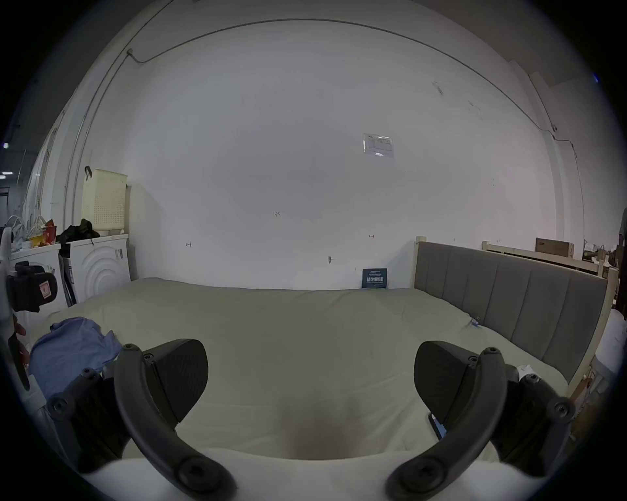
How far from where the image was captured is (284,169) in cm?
106.7

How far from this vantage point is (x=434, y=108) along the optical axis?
1.045 metres

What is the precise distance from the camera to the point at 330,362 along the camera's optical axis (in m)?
0.454

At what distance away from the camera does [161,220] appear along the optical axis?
1.049 meters

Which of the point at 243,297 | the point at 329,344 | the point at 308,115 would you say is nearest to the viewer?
the point at 329,344

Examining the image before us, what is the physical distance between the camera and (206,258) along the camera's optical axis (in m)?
1.104

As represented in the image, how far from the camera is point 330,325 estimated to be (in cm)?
66.5

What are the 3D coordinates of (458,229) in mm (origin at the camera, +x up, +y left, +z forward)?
(174, -1155, 1186)

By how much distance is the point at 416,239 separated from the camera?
1.144 metres

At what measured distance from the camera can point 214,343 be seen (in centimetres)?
49.1

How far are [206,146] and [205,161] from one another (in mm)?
120

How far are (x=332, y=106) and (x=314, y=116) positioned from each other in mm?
161

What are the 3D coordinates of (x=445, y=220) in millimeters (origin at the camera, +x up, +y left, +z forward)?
(234, -997, 1168)

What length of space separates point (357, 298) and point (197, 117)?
1660 millimetres

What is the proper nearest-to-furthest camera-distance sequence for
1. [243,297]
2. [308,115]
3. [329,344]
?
1. [329,344]
2. [243,297]
3. [308,115]

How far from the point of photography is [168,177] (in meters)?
1.012

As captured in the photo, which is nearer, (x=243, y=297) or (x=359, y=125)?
(x=243, y=297)

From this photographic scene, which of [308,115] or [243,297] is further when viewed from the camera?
[308,115]

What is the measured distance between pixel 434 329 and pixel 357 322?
303mm

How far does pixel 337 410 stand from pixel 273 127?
1388 millimetres

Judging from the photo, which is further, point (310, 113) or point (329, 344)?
point (310, 113)

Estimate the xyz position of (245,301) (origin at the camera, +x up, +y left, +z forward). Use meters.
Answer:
(-0.255, 0.347, 0.875)

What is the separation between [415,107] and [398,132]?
0.360 m
